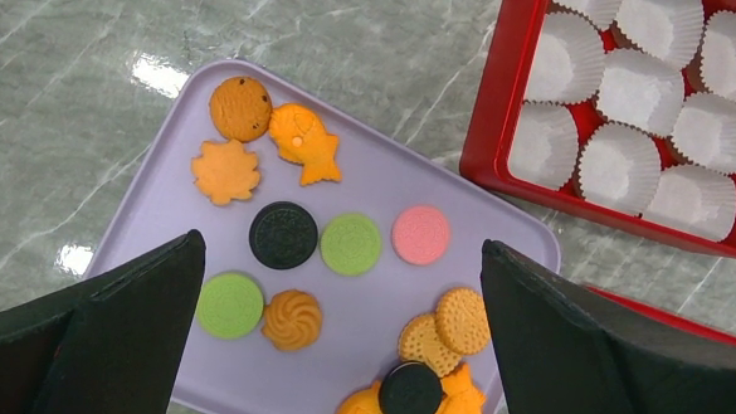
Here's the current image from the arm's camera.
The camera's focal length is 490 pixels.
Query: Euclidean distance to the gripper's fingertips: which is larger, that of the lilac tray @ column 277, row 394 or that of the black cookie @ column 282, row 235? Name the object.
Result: lilac tray
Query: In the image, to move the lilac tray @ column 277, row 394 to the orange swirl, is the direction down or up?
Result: up
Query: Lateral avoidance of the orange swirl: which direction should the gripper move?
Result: right
